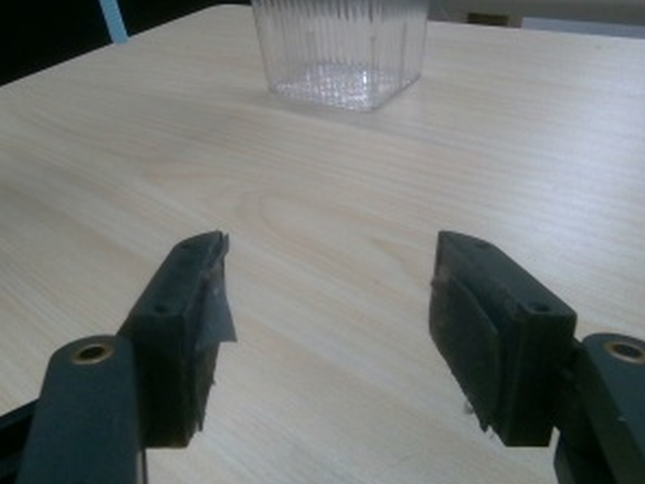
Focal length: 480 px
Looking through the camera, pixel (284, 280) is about 21.5 centimeters away.
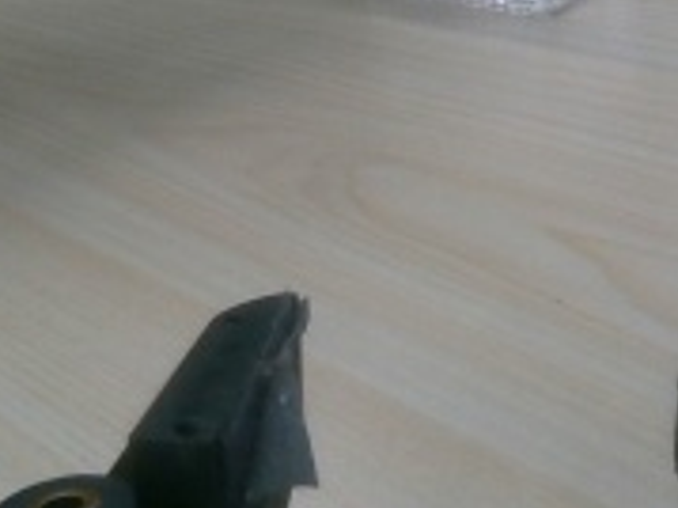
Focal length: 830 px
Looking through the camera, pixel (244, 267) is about 22.9 centimeters away.
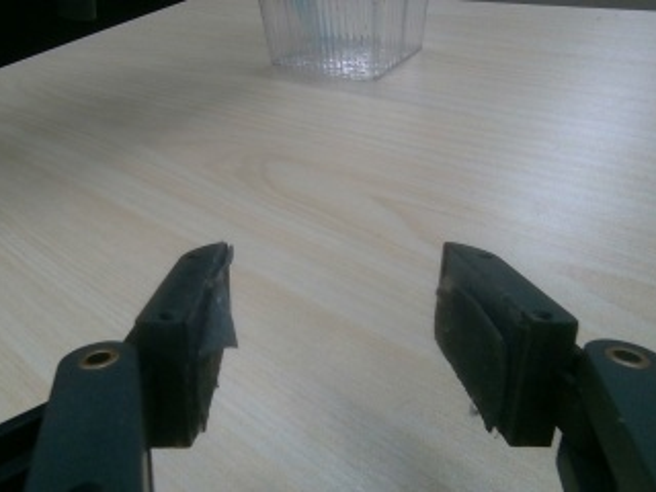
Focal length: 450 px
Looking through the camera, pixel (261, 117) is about 29.1 centimeters away.
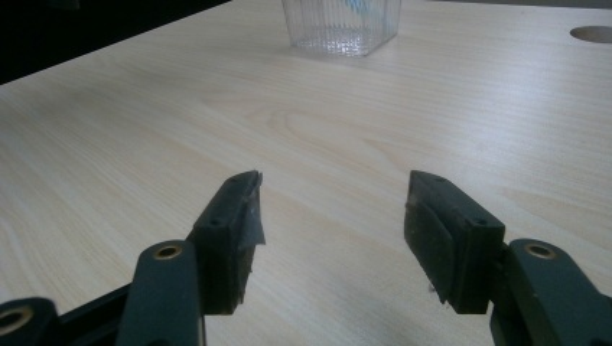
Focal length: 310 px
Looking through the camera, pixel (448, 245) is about 7.5 centimeters away.
